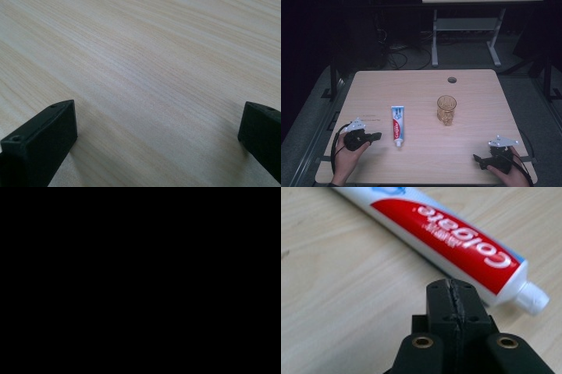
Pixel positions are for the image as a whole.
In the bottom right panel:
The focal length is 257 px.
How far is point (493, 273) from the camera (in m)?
0.156
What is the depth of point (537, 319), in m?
0.182
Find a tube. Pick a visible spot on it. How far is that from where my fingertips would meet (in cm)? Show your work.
Where the fingertips would meet: at (448, 300), depth ≈ 11.4 cm
Tube: at (436, 218), depth ≈ 17.7 cm
Forward = object depth - fingertip depth = 17.7 - 11.4 = 6.3 cm
Right of the fingertips ≈ -0.3 cm
Down from the fingertips ≈ -5.3 cm
Total distance = √(forward² + right² + down²) = √(6.3² + (-0.3)² + (-5.3)²) = 8.2 cm
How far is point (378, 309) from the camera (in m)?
0.163
